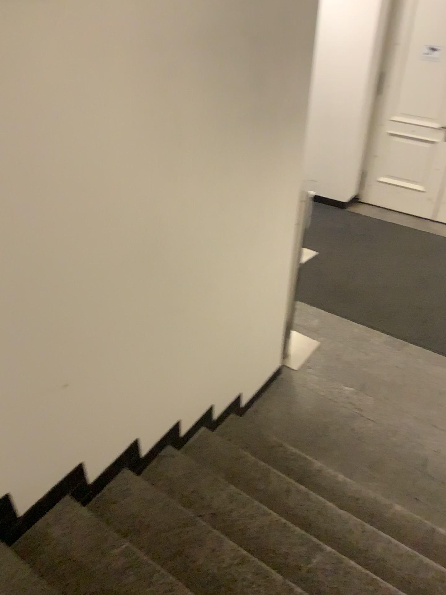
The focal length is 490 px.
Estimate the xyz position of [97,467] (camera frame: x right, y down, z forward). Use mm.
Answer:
(-528, 746, 2086)

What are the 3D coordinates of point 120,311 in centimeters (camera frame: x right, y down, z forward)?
(-38, 8, 186)

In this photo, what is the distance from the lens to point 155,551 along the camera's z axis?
1909 mm

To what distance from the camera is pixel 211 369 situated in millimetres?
2717

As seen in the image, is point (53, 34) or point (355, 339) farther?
point (355, 339)

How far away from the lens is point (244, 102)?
80.7 inches

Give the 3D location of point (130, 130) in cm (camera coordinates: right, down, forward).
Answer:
(-30, -52, 158)

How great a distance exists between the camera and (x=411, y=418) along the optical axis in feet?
10.8

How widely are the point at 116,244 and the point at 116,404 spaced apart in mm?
724

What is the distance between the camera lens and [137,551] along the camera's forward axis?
6.00ft

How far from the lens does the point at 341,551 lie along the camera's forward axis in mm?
2193

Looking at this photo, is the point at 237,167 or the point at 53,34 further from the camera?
the point at 237,167

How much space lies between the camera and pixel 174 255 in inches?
79.6

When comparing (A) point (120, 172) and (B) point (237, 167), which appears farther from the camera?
(B) point (237, 167)

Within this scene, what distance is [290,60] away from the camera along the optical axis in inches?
86.0

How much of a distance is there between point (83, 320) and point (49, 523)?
0.81m

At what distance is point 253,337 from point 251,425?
23.0 inches

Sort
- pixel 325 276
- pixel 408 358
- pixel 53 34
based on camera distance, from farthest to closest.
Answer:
pixel 325 276, pixel 408 358, pixel 53 34

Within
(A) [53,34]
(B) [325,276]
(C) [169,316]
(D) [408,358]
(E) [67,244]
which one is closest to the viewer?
(A) [53,34]

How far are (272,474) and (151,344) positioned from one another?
1.04 meters

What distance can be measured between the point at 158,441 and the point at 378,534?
1.13 m

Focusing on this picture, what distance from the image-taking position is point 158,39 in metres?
1.60

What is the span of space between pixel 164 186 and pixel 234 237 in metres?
0.64
